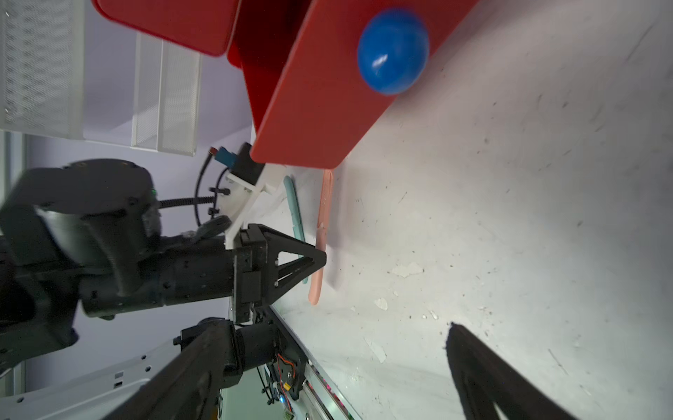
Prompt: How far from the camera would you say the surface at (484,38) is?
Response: Somewhere near 176 millimetres.

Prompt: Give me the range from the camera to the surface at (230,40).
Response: Its depth is about 176 millimetres.

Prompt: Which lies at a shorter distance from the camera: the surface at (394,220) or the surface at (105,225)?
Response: I'd say the surface at (105,225).

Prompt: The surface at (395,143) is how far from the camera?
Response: That's 239 millimetres.

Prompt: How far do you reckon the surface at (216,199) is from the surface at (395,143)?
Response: They're about 189 millimetres apart.

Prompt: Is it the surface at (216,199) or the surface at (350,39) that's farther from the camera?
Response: The surface at (216,199) is further away.

